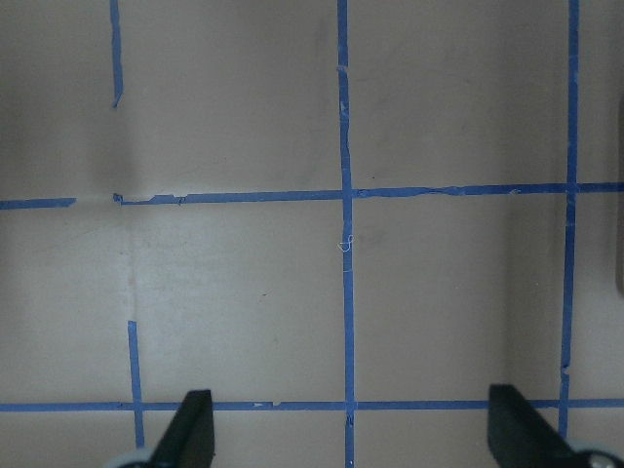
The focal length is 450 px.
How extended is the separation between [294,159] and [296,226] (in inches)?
2.88

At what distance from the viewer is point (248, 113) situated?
488 mm

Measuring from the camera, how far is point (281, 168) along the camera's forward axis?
1.616 ft

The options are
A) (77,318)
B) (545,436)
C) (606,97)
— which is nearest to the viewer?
(545,436)

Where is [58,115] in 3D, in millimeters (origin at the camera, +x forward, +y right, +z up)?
(497, -280, 130)

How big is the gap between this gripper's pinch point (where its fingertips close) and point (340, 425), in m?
0.395

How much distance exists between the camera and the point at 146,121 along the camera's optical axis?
493 millimetres

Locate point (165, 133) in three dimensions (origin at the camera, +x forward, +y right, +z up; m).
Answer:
(0.494, -0.162, 0.110)

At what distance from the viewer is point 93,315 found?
1.700 feet

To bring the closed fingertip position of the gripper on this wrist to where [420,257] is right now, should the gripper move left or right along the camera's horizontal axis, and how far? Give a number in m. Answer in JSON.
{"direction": "right", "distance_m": 0.105}

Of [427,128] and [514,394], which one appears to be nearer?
[514,394]

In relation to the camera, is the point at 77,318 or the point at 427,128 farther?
the point at 77,318

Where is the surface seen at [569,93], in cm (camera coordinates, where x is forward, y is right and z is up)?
(47.2, 26.7, 14.7)

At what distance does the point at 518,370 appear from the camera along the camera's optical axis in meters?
0.505

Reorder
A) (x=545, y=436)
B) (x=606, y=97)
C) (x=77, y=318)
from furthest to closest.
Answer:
(x=77, y=318), (x=606, y=97), (x=545, y=436)

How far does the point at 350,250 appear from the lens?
499 mm

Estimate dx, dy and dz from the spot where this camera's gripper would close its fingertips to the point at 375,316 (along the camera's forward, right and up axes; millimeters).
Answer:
(345, 57, -34)

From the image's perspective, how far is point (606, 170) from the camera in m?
0.478

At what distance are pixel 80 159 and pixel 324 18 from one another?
0.306m

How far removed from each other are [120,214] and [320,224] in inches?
8.78

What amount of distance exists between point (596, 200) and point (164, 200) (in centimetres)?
46.7

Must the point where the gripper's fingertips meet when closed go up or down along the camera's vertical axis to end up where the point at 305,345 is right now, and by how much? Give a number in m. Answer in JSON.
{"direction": "down", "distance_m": 0.068}

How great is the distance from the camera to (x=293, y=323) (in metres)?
0.510

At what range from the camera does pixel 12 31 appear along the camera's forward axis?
490 mm

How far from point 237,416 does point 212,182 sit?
270 mm

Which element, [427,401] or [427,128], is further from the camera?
[427,401]

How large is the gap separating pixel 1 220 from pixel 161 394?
268 millimetres
